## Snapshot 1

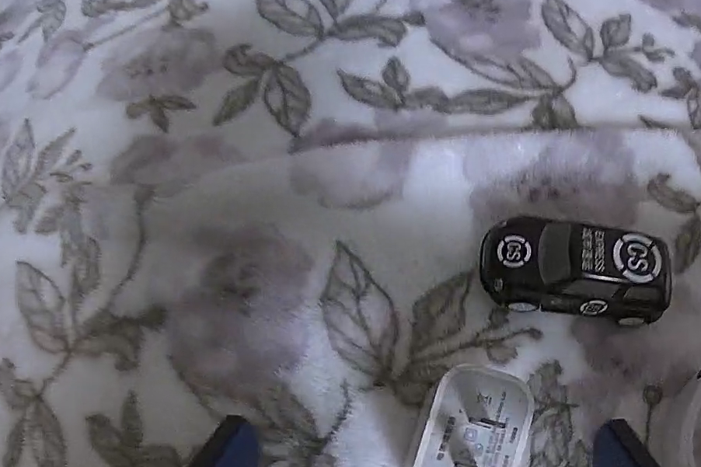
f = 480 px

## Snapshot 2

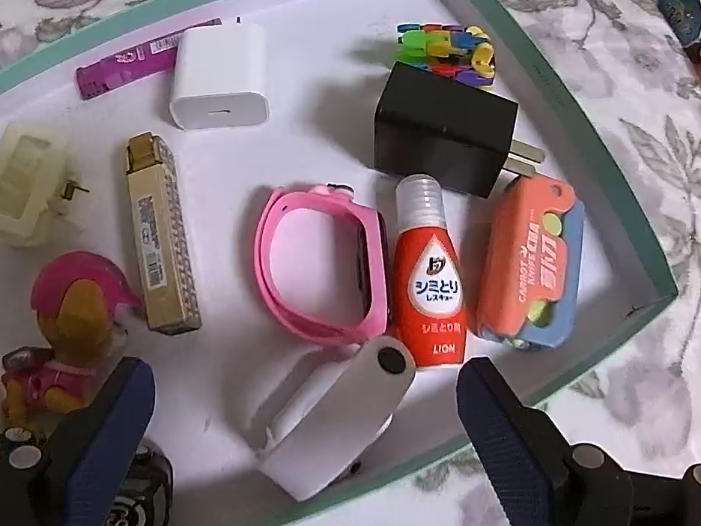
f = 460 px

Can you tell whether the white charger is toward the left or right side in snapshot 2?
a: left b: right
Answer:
a
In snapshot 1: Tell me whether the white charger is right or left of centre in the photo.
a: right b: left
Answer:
a
